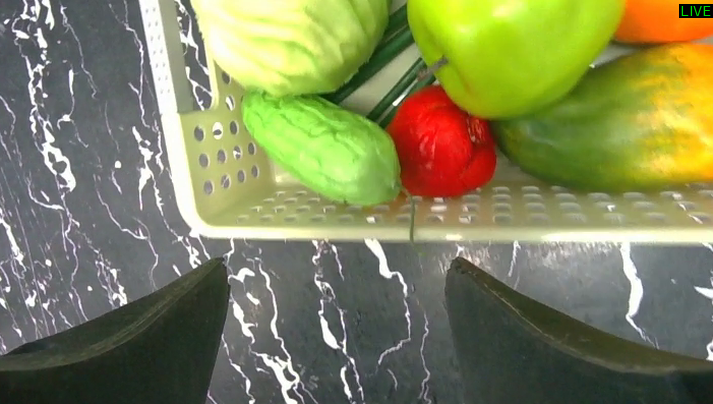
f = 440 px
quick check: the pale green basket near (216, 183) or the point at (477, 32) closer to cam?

The point at (477, 32)

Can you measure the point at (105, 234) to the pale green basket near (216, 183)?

0.181 m

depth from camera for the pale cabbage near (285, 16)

0.182 m

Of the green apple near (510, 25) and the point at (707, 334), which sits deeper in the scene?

The point at (707, 334)

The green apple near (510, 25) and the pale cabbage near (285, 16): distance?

0.089 m

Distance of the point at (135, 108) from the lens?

0.322 m

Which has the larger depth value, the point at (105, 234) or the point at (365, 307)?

The point at (105, 234)

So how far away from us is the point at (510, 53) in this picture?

0.161 m

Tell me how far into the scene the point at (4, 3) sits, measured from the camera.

0.332 m

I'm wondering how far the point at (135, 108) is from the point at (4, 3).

0.139 m

